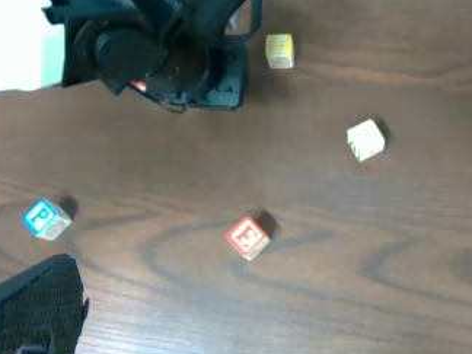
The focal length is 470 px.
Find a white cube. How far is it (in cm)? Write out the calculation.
Location: (48, 220)
Endpoints: (33, 207), (60, 234)
Size in pixels = sqrt((60 - 33)^2 + (234 - 207)^2) = 38 px
Physical size: about 4.1 cm
Distance = focal length * physical size / size in pixels = 470 * 4.1 / 38 = 50.7 cm
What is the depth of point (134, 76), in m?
0.338
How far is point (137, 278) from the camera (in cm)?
49.7
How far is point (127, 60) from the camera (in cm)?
32.6
